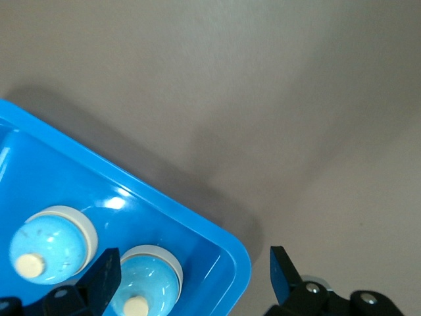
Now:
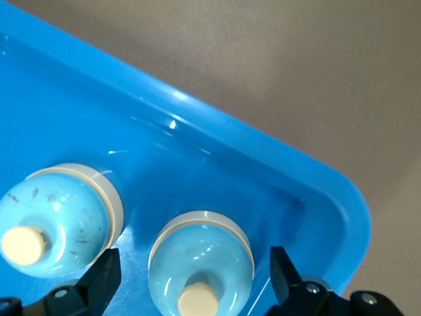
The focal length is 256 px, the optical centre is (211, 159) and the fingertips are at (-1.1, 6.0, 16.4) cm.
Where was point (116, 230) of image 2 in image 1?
[91, 254]
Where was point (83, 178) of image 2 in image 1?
[71, 220]
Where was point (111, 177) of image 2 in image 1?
[90, 217]
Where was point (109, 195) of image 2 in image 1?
[88, 230]
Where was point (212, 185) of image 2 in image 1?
[159, 228]
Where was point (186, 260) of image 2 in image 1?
[133, 280]
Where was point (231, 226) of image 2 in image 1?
[167, 258]
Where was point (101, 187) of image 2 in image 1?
[83, 225]
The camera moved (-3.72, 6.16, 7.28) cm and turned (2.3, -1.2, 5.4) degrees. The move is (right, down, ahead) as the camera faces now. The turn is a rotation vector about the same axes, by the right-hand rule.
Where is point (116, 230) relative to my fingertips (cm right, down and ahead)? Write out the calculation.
In image 1: (91, 254)
Lens distortion: small
With the camera's turn undone = (91, 254) rotated by (-2.3, 1.2, -5.4) degrees = (106, 276)
Shift in y = 276 - 230 = 46 px
Pixels from centre = 276 - 159 = 117 px
Depth = (focal length · move down - pixels from centre · move ahead) / shift = (256 · 6.16 - 117 · 7.28) / 46 = (1576.96 - 851.76) / 46 = 725.2 / 46 = 15.8 cm
Right of the camera = (x - centre x) · depth / focal length = (116 - 211) · 15.8 / 256 = -5.9 cm
Down from the camera = (y - centre y) · depth / focal length = (230 - 159) · 15.8 / 256 = 4.4 cm
Offset = (right, down, depth) - fingertips = (-5.9, 4.4, 15.8) - (-1.1, 6.0, 16.4) = (-4.8, -1.6, -0.6) cm
Between the fingers? maybe
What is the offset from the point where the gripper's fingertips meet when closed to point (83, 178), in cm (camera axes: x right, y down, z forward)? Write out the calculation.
In image 1: (71, 220)
Lens distortion: small
With the camera's turn undone = (71, 220) rotated by (-2.3, 1.2, -5.4) degrees = (83, 243)
Shift in y = 243 - 178 = 65 px
Pixels from centre = 243 - 159 = 84 px
Depth = (focal length · move down - pixels from centre · move ahead) / shift = (256 · 6.16 - 84 · 7.28) / 65 = (1576.96 - 611.52) / 65 = 965.44 / 65 = 14.9 cm
Right of the camera ≈ -7.6 cm
Down from the camera ≈ 1.1 cm
Offset = (right, down, depth) - fingertips = (-7.6, 1.1, 14.9) - (-1.1, 6.0, 16.4) = (-6.5, -4.9, -1.5) cm
Between the fingers? no
